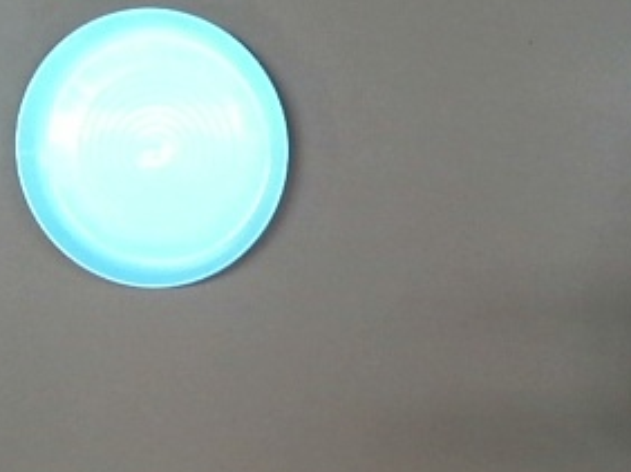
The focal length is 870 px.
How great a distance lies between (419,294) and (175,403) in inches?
7.56

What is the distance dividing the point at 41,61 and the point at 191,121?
112 mm

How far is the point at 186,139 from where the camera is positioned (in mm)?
602

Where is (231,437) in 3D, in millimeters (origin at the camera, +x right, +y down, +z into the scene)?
(-61, 147, 619)

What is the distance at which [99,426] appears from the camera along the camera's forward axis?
0.621 m

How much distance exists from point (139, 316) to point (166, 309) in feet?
0.066

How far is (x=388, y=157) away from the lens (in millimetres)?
605

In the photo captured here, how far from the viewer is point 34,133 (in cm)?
59.7

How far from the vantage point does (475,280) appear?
1.995 feet

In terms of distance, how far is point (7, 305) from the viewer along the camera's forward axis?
24.34 inches

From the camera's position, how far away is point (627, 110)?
23.57 inches

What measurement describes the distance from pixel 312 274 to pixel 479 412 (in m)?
0.156

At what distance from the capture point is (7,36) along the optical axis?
608mm

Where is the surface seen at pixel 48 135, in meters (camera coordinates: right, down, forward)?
(-0.182, -0.067, 0.599)

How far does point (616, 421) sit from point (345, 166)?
0.265 metres

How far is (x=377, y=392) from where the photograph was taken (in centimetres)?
61.4

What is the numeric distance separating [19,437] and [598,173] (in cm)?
45.4

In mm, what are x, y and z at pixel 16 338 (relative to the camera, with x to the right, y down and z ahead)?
(-216, 75, 620)
